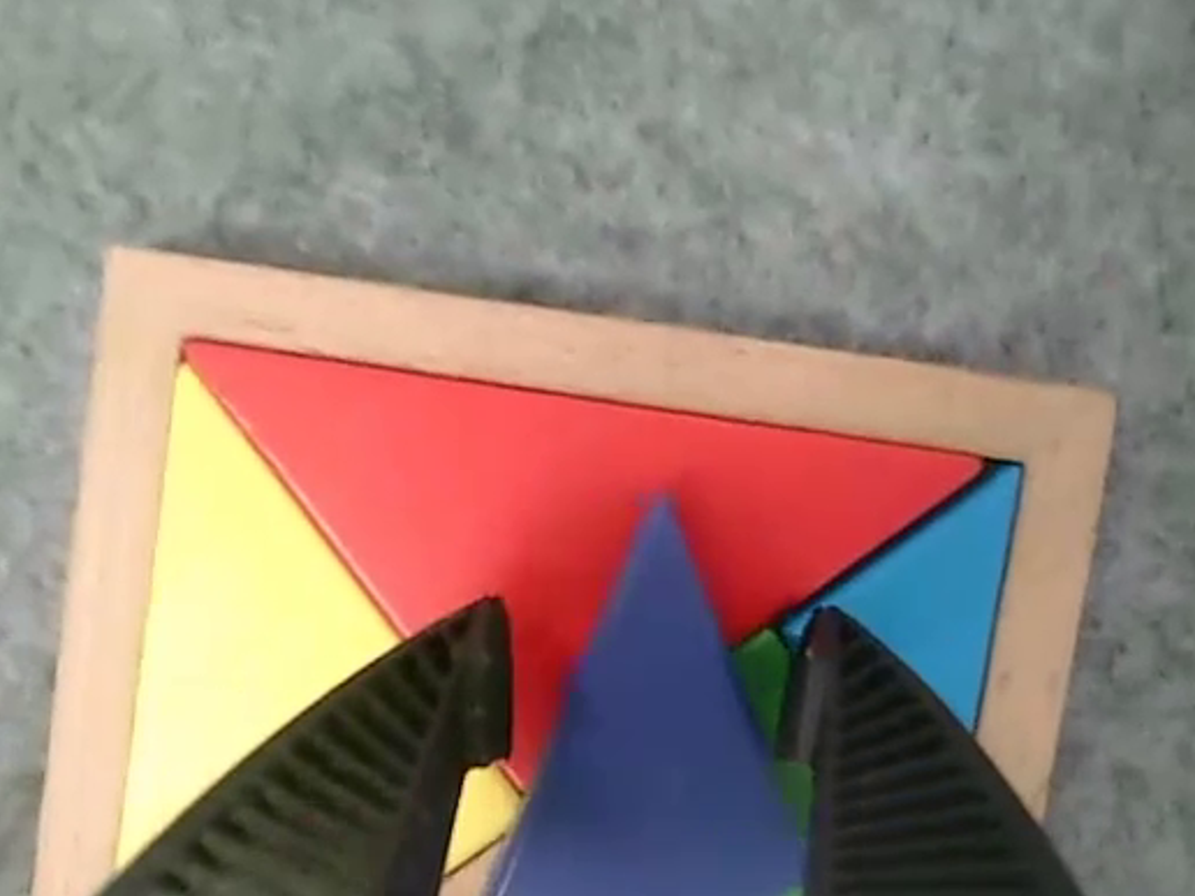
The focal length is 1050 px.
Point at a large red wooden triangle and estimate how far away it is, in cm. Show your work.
Pixel: (459, 491)
Endpoints: (526, 782), (583, 399)
Size in pixels = sqrt((583 - 526)**2 + (782 - 399)**2) = 387 px
Real size ~ 5.0 cm
Depth = focal length * real size / size in pixels = 1050 * 5.0 / 387 = 13.6 cm
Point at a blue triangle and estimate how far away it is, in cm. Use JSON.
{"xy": [654, 788], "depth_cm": 12.9}
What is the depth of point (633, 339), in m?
0.129
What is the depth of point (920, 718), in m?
0.106
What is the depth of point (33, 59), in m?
0.130
